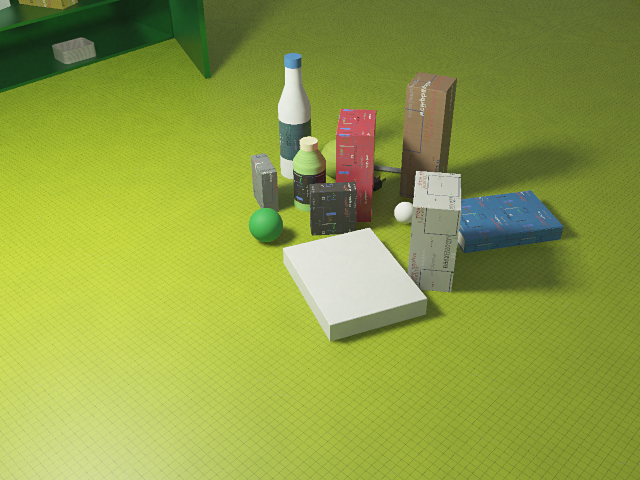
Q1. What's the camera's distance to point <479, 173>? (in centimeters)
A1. approx. 136.1 cm

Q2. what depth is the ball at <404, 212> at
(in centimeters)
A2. approx. 119.7 cm

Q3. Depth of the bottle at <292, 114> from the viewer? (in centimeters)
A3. approx. 127.0 cm

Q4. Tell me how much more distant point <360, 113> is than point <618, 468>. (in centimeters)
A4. approx. 38.5 cm

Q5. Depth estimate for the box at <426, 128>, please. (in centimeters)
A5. approx. 119.8 cm

